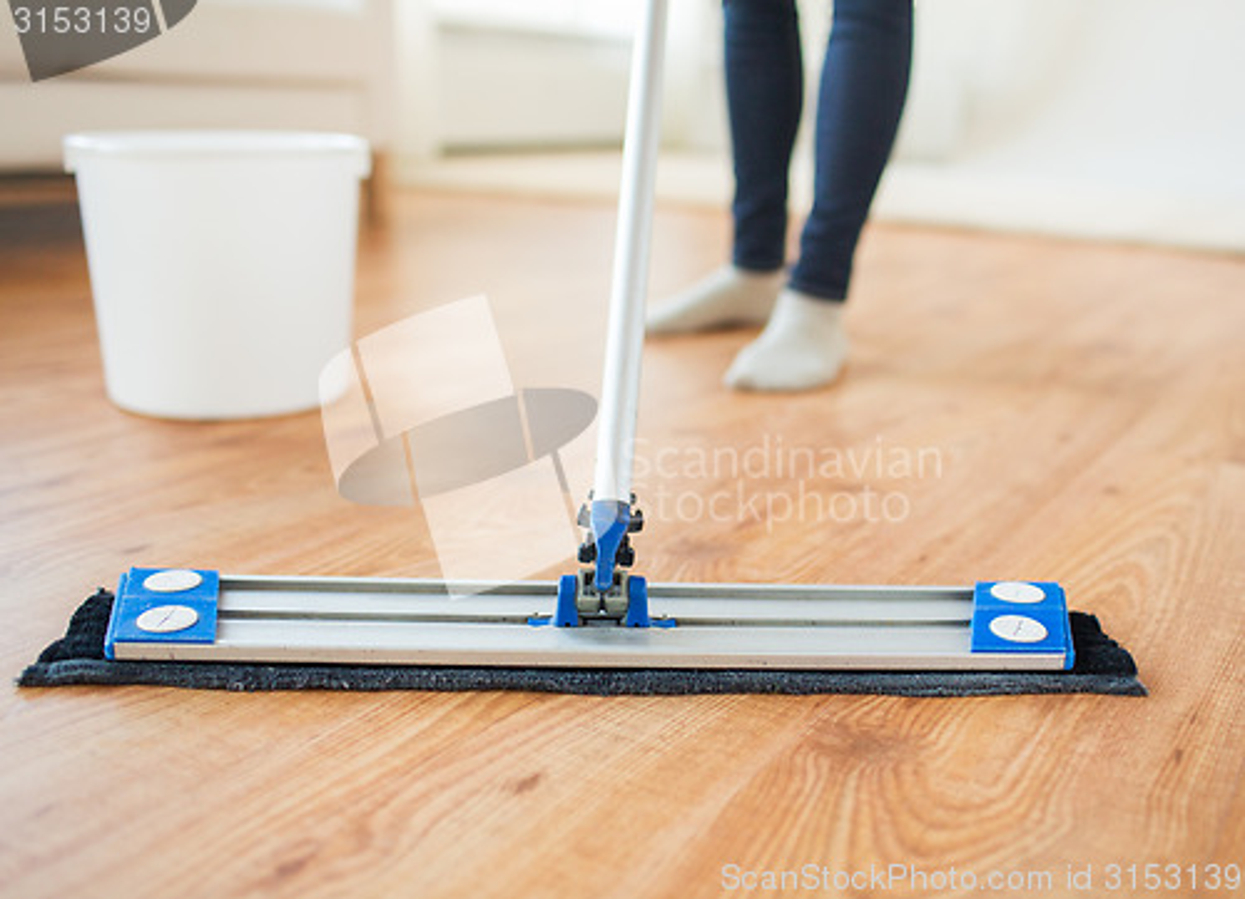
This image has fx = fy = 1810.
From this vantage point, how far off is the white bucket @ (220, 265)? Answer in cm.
Looks like 142.7 centimeters.
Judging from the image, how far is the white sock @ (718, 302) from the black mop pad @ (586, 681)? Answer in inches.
I get 35.4 inches.
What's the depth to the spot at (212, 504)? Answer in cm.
Somewhere near 129.6 centimeters.
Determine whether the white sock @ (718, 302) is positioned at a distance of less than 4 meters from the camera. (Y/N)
Y.
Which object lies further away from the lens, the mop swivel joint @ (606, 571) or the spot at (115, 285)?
The spot at (115, 285), by depth.
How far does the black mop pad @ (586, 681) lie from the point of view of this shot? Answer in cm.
Around 104.5 centimeters.
